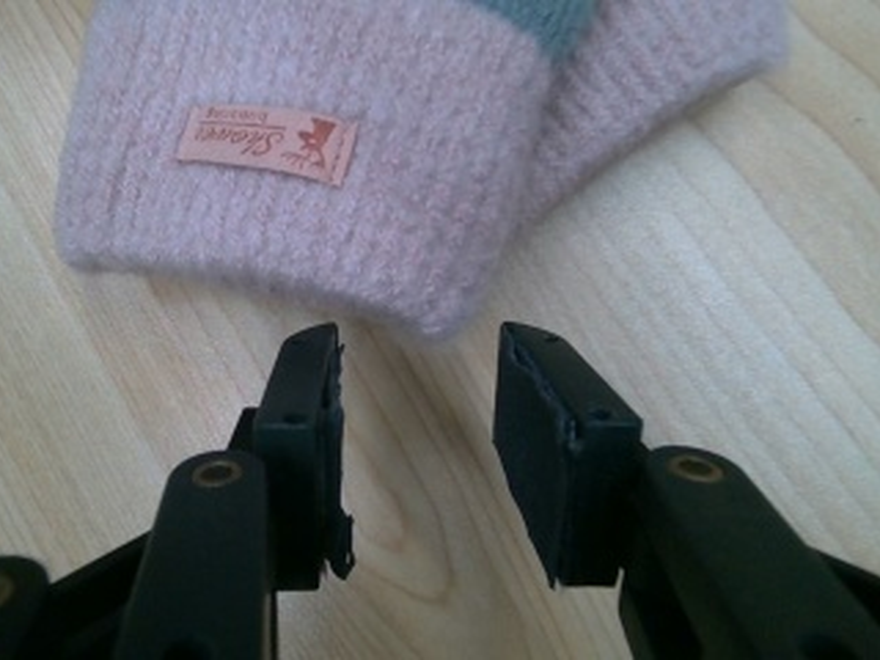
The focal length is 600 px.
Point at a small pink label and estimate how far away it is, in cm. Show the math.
Location: (284, 141)
Edge pixels: (187, 126), (350, 153)
Span in pixels = √((350 - 187)² + (153 - 126)²) = 165 px
Physical span ≈ 2.8 cm
Distance from the camera = focal length · physical span / span in pixels = 600 · 2.8 / 165 = 10.2 cm
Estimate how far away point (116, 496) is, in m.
0.124
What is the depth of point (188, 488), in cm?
6.3
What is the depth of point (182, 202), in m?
0.098
